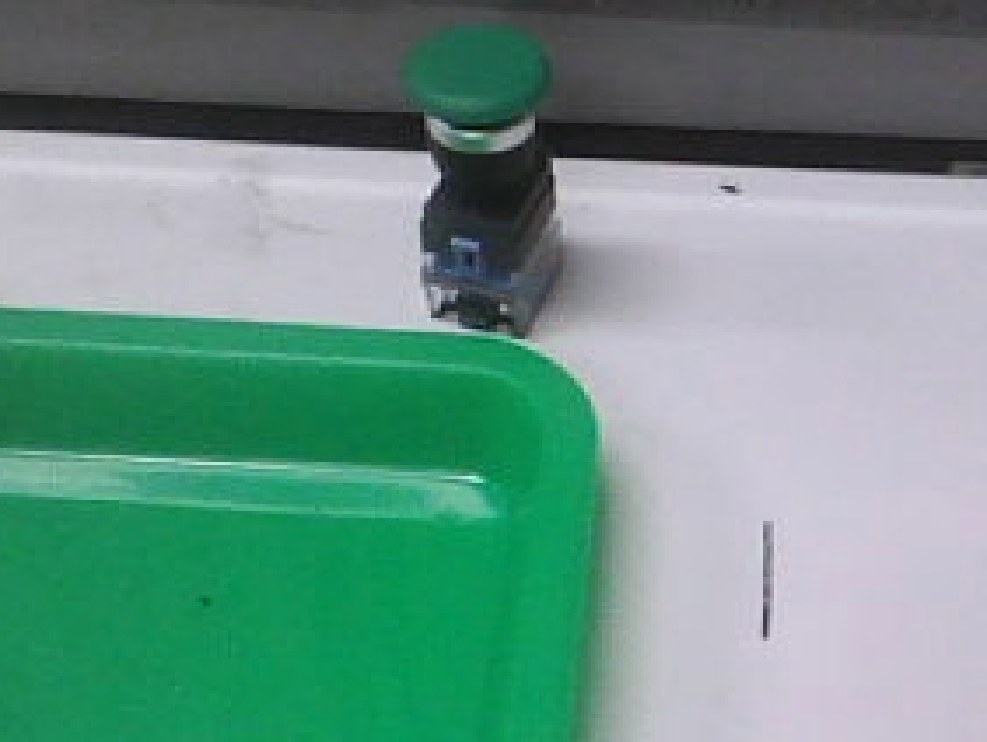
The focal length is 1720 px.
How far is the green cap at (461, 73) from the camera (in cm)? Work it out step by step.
True size ≈ 3.6 cm
Endpoints: (407, 73), (551, 73)
Apparent size = 551 − 407 = 144 px
Depth = focal length × true size ÷ apparent size = 1720 × 3.6 ÷ 144 = 43.0 cm
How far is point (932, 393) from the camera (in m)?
0.476
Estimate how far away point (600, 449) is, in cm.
42.1
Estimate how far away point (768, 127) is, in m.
0.538
